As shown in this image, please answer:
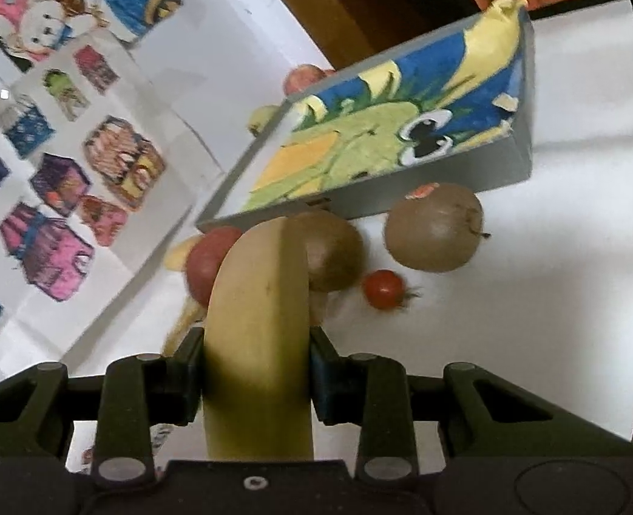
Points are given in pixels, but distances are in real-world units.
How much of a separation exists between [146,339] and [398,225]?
0.982ft

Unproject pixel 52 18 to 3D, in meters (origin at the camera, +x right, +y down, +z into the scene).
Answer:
(-0.307, -0.285, 0.417)

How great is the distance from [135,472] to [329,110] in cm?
56.6

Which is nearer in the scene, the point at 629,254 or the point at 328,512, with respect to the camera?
the point at 328,512

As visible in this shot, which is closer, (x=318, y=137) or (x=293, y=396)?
(x=293, y=396)

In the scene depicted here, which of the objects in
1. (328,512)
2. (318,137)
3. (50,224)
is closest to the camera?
(328,512)

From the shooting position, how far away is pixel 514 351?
0.675 ft

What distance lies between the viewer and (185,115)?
1.807 feet

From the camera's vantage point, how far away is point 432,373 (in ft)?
0.746

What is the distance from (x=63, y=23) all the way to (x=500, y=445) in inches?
22.77

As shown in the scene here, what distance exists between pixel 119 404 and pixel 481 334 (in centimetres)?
19.6

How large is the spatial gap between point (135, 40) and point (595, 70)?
51.8cm

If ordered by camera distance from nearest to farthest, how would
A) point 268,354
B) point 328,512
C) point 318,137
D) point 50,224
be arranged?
point 328,512 → point 268,354 → point 50,224 → point 318,137

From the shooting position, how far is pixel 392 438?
67 mm

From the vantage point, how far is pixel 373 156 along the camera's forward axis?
41.6cm

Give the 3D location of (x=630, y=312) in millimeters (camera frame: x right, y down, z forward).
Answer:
(148, 28, 174)

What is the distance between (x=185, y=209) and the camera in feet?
1.788

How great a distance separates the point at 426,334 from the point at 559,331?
0.078 meters

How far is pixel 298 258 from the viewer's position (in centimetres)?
13.8

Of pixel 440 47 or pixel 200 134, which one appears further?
pixel 200 134

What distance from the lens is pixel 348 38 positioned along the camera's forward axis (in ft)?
1.954

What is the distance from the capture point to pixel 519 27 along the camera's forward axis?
36.7 cm

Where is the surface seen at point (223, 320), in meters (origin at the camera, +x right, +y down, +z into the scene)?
(-0.025, 0.017, 0.120)
